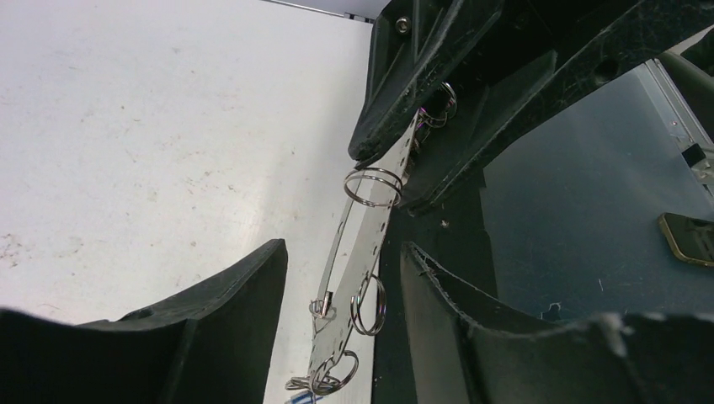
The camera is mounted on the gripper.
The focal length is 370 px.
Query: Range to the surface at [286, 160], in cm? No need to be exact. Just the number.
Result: 45
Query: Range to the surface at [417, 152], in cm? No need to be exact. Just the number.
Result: 15
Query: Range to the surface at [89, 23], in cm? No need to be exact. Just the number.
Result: 52
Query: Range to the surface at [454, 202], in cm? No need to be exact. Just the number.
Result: 46
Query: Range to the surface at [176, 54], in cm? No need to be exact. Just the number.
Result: 52
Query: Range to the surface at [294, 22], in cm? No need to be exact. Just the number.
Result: 62
